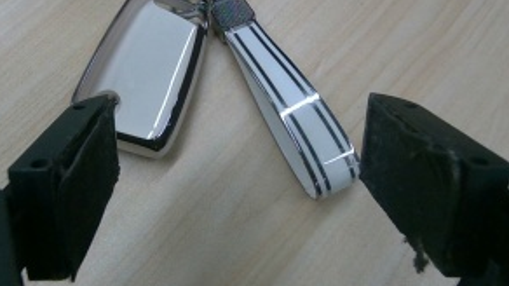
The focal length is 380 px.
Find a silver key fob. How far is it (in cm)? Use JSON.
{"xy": [145, 61], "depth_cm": 14.8}
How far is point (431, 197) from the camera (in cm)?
7.0
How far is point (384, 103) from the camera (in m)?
0.088
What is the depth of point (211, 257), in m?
0.129
